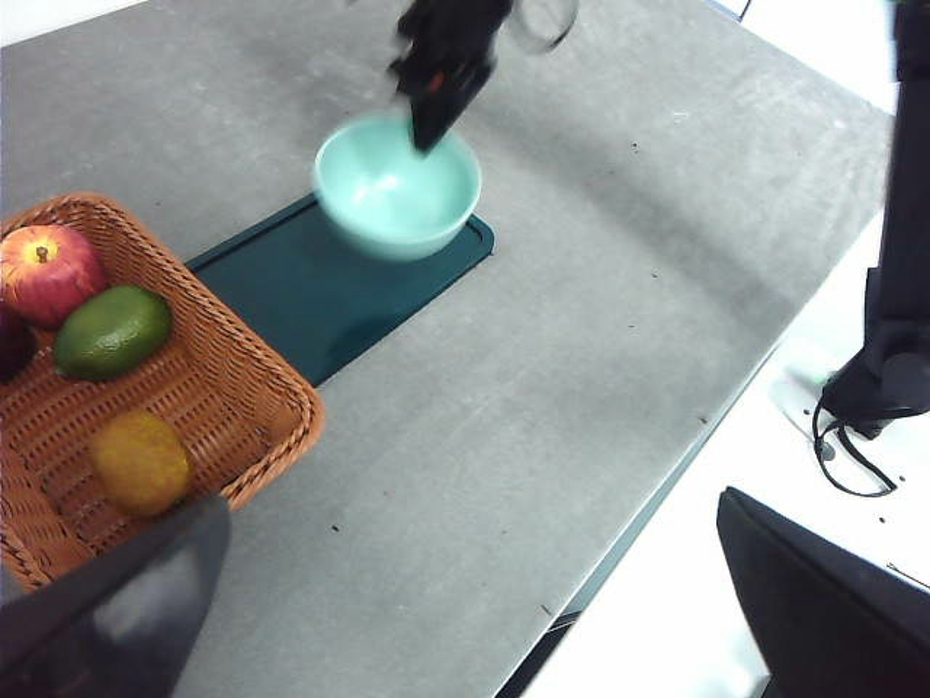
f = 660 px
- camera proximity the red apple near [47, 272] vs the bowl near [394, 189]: The red apple
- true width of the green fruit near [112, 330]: 0.055 m
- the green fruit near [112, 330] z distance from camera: 0.461 m
